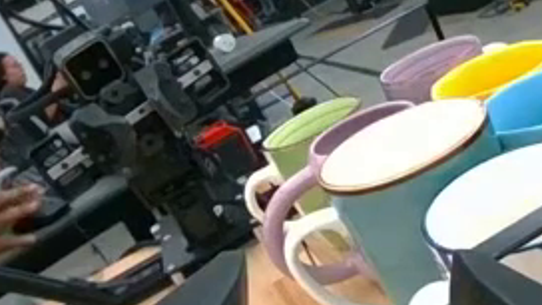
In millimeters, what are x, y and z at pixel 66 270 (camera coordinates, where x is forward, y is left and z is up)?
(1053, 330, -191)

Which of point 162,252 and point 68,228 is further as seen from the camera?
point 68,228

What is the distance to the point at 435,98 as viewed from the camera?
0.489 m

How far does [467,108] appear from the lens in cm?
34.0

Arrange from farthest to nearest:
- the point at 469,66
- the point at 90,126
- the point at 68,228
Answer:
the point at 68,228 → the point at 90,126 → the point at 469,66

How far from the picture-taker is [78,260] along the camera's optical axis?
3.525ft

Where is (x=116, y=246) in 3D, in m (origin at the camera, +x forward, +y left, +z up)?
(1.118, 0.265, -0.162)

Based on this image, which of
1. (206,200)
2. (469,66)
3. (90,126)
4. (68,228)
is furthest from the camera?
(68,228)

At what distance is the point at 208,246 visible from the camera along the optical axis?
765mm

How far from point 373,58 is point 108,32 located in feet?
12.598

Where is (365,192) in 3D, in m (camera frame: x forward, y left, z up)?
(0.312, -0.046, -0.020)

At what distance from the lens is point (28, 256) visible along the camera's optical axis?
102.6cm

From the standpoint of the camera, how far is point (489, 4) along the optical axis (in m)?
4.644

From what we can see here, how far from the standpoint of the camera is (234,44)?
131.4 centimetres

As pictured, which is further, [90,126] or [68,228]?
[68,228]

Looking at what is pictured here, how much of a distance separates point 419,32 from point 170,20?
3630 millimetres

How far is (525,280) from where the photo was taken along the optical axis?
90 millimetres

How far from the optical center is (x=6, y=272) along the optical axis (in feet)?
2.421

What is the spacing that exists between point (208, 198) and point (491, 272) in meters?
0.677

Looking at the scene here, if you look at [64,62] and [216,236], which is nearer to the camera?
[64,62]

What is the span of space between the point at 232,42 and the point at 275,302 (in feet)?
2.627

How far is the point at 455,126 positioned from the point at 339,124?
0.439ft
